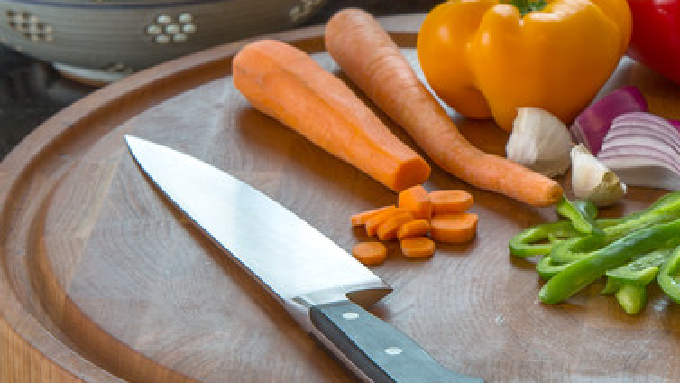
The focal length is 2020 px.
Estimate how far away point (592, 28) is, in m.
1.083
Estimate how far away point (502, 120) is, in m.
1.116
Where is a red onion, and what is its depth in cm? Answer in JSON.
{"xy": [650, 152], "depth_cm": 105.9}
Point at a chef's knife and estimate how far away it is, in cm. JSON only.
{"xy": [318, 291], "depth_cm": 97.0}
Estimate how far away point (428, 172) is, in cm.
108.4
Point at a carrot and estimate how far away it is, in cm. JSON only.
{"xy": [424, 111], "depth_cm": 112.5}
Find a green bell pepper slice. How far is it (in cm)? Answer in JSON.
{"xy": [612, 257], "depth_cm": 98.5}
